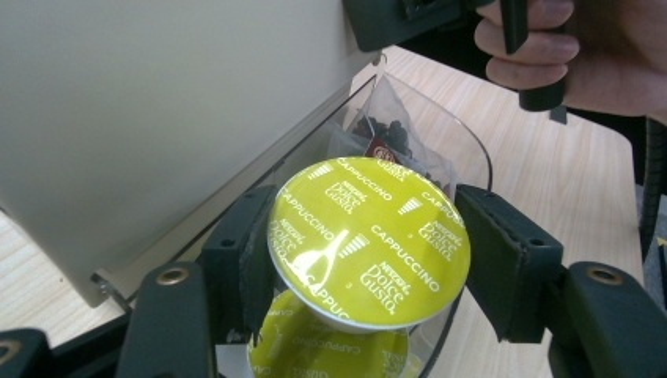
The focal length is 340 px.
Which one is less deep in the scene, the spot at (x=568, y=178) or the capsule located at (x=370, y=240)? capsule located at (x=370, y=240)
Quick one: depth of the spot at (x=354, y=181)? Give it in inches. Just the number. 3.4
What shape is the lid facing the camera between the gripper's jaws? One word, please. Round
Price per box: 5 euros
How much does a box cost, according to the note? A box costs 5 euros.
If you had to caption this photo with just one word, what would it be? Gripping
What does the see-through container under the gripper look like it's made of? It looks like it's made of clear plastic.
